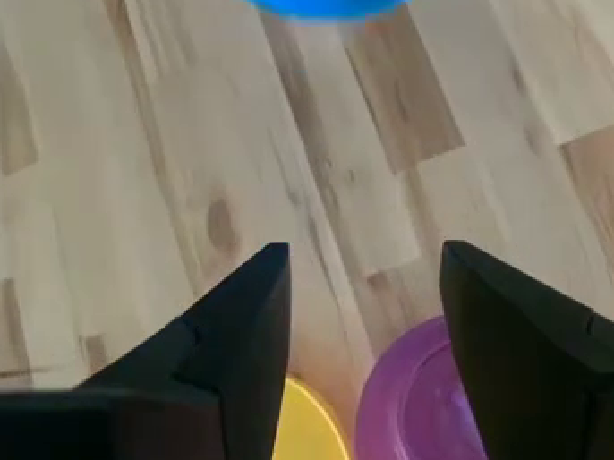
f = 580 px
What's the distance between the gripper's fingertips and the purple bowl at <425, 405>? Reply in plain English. The purple bowl at <425, 405> is 9.1 inches away.
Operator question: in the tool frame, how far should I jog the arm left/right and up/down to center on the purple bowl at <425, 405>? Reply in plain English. Shift 1.7 inches to the right and 6.8 inches down.
